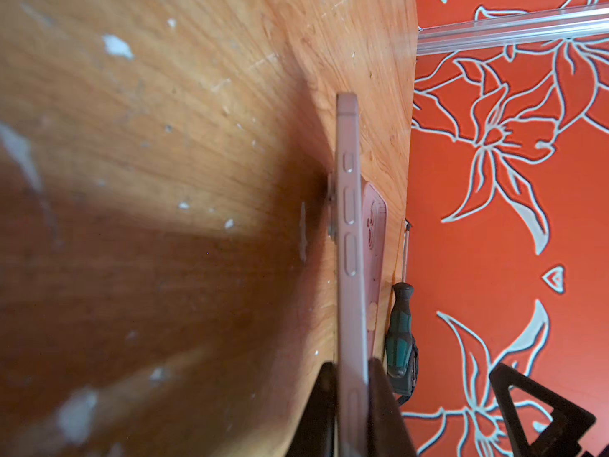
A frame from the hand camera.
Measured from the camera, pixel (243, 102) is 9.4 centimeters away.
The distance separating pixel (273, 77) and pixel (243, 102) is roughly 2.2 centimeters.
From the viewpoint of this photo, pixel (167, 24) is 6.9 centimeters away.
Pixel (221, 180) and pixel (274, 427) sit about 9.7 centimeters from each other.
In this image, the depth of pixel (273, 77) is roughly 10.7 centimeters.
